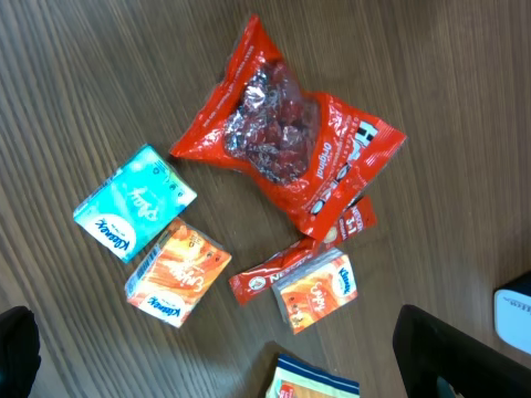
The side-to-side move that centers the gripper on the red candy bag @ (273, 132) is 0.042 meters right.
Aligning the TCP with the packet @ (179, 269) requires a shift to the left.
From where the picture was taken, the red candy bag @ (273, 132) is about 0.263 meters away.
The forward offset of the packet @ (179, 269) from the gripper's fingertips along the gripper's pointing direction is 0.153 meters.
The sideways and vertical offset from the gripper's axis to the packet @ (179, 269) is 0.028 meters left and 0.097 meters down.
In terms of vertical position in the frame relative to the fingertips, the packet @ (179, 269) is further up.
